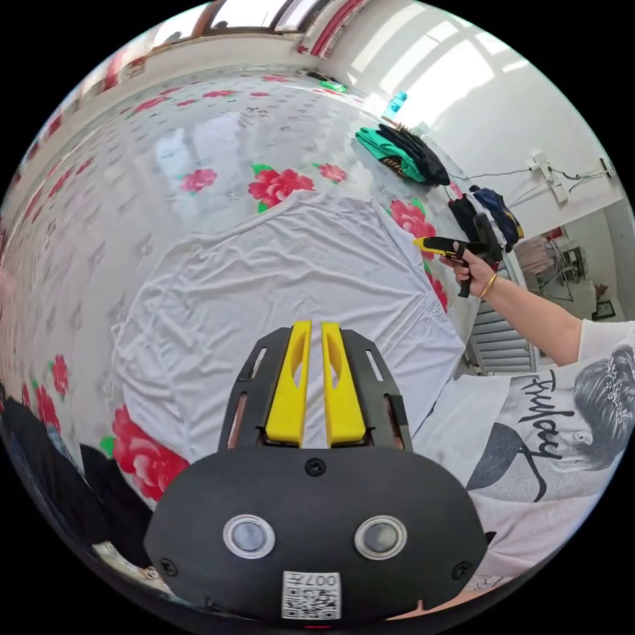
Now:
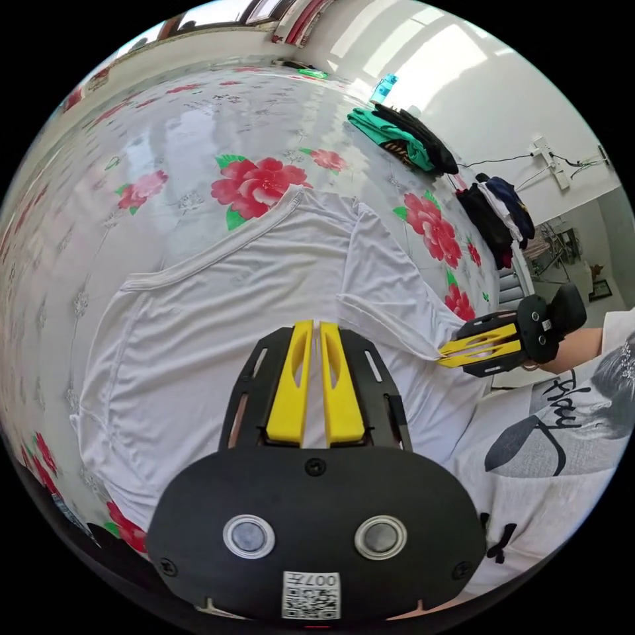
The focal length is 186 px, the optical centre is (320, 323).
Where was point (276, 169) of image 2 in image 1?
[293, 178]
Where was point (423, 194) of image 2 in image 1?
[411, 201]
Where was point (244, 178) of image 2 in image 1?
[271, 183]
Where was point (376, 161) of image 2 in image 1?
[373, 173]
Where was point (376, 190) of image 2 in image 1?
[366, 197]
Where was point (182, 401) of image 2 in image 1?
[217, 308]
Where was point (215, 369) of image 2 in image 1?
[243, 291]
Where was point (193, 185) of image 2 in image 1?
[236, 183]
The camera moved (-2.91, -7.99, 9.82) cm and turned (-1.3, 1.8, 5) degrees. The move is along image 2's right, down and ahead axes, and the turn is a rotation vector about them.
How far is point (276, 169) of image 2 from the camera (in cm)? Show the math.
Same point in image 1: (293, 178)
Lens distortion: too large to triangulate
Depth ≈ 21.1 cm
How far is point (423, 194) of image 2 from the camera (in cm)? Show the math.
Same point in image 1: (411, 201)
Lens distortion: too large to triangulate
Depth ≈ 35.2 cm
